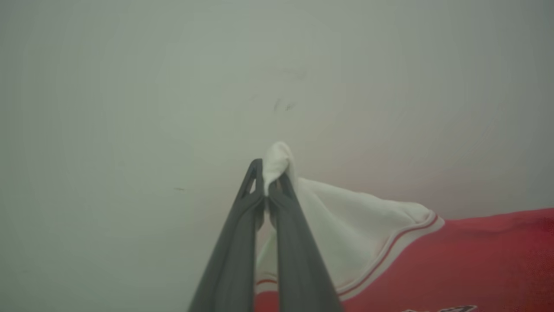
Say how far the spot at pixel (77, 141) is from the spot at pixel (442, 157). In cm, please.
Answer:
approx. 43.0 centimeters
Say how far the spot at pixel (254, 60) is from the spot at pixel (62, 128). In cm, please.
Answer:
approx. 22.3 centimeters
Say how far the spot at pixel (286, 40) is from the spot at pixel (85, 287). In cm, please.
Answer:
approx. 44.6 centimeters
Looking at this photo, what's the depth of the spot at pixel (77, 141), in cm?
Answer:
approx. 23.1 centimeters
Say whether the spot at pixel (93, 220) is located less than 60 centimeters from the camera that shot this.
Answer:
yes
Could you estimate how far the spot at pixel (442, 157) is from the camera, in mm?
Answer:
approx. 260 millimeters
